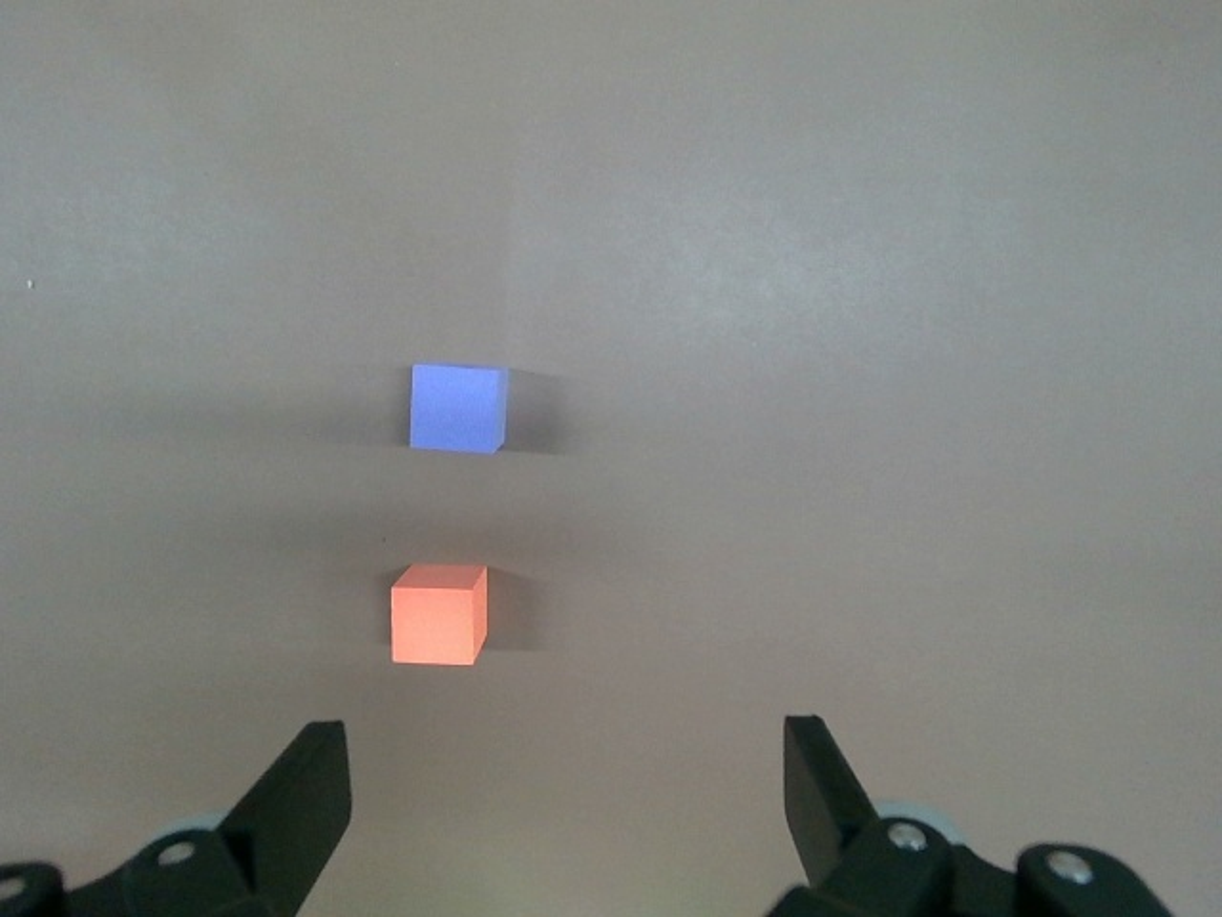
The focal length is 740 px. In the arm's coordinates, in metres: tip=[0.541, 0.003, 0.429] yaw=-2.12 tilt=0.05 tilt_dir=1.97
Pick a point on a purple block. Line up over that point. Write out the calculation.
Purple block: pixel (459, 409)
Where the gripper would land: (613, 450)
Offset right in the image: about -0.108 m
Offset up in the image: about 0.039 m
Image right, in the arm's axes = (cos(yaw), sin(yaw)) = (cos(-2.12), sin(-2.12)) = (-0.522, -0.853)
Image up, in the arm's axes = (-sin(yaw), cos(yaw)) = (0.853, -0.522)
Move = offset right * image right + offset up * image up = -0.108 * (-0.522, -0.853) + 0.039 * (0.853, -0.522) = (0.090, 0.072) m
Target = tip + move = (0.541, 0.003) + (0.090, 0.072) = (0.631, 0.075) m
Length of the move = sqrt(0.090^2 + 0.072^2) = 0.115 m
Already lined up (within 0.02 m)? 0.115 >= 0.02, so no
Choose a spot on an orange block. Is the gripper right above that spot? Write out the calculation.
Orange block: pixel (440, 614)
Where the gripper would land: (613, 450)
Offset right in the image: about -0.130 m
Offset up in the image: about -0.115 m
Image right, in the arm's axes = (cos(yaw), sin(yaw)) = (cos(-2.12), sin(-2.12)) = (-0.522, -0.853)
Image up, in the arm's axes = (-sin(yaw), cos(yaw)) = (0.853, -0.522)
Move = offset right * image right + offset up * image up = -0.130 * (-0.522, -0.853) + (-0.115) * (0.853, -0.522) = (-0.030, 0.171) m
Target = tip + move = (0.541, 0.003) + (-0.030, 0.171) = (0.511, 0.174) m
Length of the move = sqrt((-0.030)^2 + 0.171^2) = 0.174 m
Lined up (within 0.02 m)? 0.174 >= 0.02, so no
